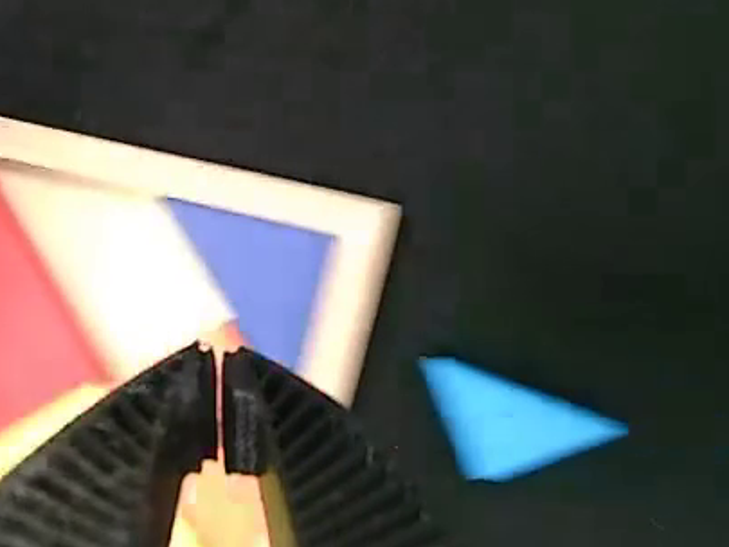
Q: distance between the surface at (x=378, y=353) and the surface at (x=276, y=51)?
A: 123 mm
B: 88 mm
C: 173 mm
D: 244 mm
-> B
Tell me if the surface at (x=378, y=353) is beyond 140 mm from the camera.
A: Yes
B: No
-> A
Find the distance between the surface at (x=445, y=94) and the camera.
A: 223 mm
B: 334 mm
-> A
